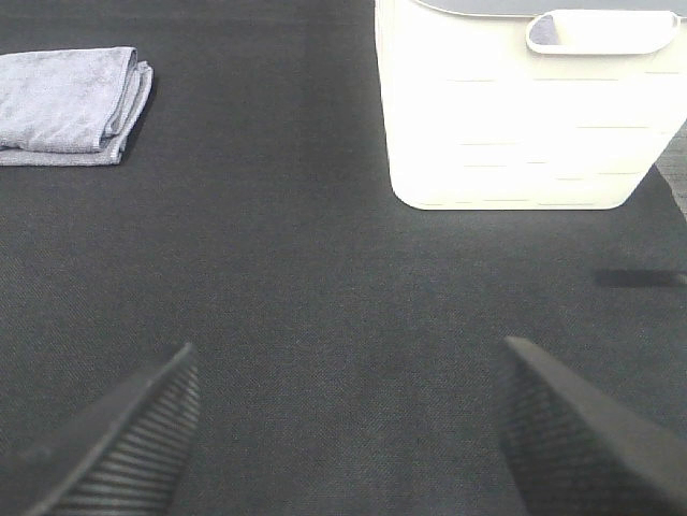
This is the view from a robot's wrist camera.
what's the real distance the spot at pixel (244, 26) to the spot at pixel (380, 60)
Use m. They're about 0.196 m apart.
distance from camera to the spot at pixel (611, 350)? Use m. Roughly 0.389 m.
So how far away from us is the spot at pixel (380, 60) in this picture? Use m. About 0.558 m from the camera.
Check whether the distance from the camera to the spot at pixel (244, 26) is below 1.5 m. Yes
How far does the spot at pixel (509, 39) lie from the point of view of this shot? Use m. The camera is 0.332 m from the spot at pixel (509, 39).
What's the z-distance of the spot at pixel (266, 169) from the camera? Use m. Approximately 0.499 m.
Not the pixel distance, the real one: how far is the spot at pixel (509, 39) from the spot at pixel (611, 350)? Use m. Estimated: 0.229 m.
